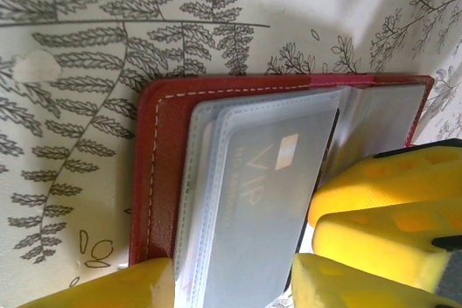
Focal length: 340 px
Relative to where the gripper currently aims, the grey VIP card @ (268, 191) lies 0.011 m right and 0.014 m up.
The grey VIP card @ (268, 191) lies ahead of the gripper tips, along the gripper axis, by 0.020 m.
